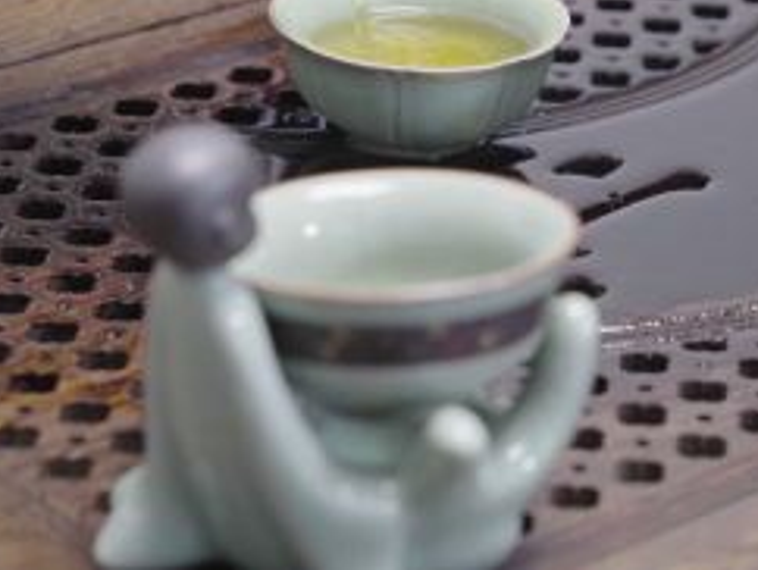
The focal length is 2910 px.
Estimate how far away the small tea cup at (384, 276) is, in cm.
77.7
